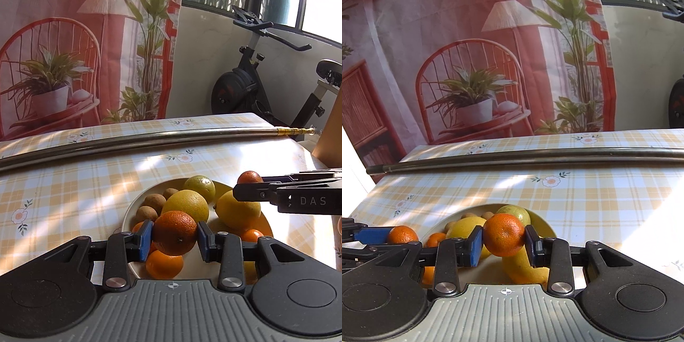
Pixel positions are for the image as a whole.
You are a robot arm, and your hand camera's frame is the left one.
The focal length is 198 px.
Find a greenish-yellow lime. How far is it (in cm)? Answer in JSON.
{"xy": [199, 185], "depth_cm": 27.0}
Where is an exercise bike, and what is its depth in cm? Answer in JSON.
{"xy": [251, 87], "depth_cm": 107.9}
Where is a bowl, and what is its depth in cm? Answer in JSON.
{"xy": [135, 207], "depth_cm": 25.3}
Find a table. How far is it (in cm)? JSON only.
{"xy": [58, 194], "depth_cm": 28.0}
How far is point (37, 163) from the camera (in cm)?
32.1
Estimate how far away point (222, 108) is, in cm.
137.6
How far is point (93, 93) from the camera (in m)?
0.675
